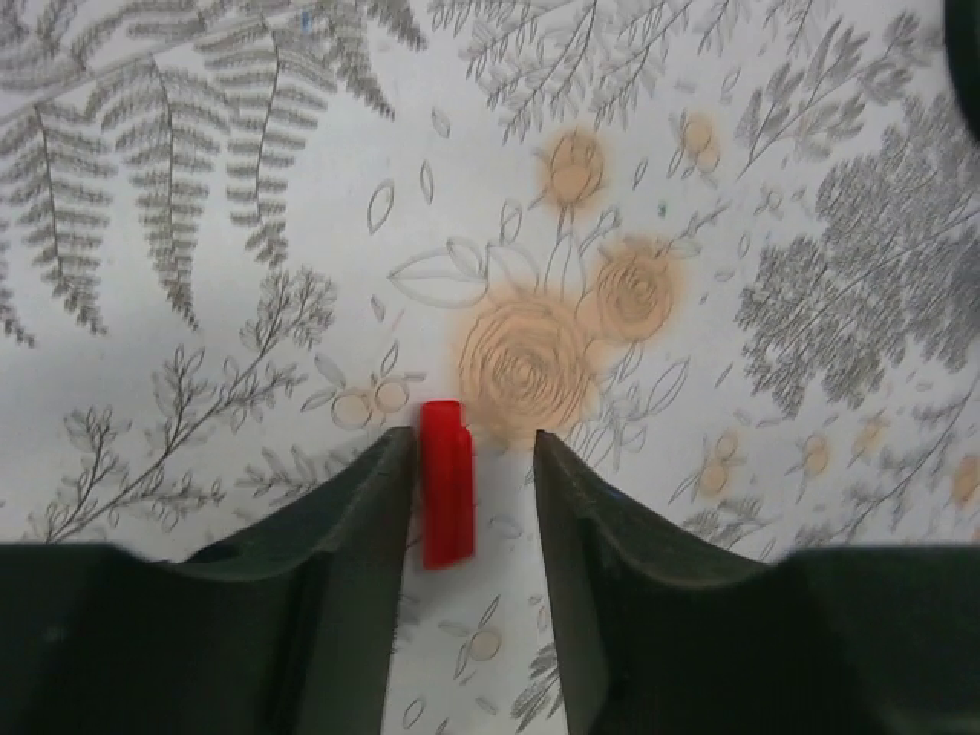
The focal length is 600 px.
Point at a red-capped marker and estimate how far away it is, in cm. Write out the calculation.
Position in the image: (444, 437)
Endpoints: (445, 401), (449, 565)
Span in pixels = sqrt((449 - 445)^2 + (565 - 401)^2) = 164 px
Physical span ≈ 4.2 cm
Depth = focal length * physical span / span in pixels = 600 * 4.2 / 164 = 15.4 cm
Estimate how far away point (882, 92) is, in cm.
20.8
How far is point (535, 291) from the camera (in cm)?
16.3
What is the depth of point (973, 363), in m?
0.243
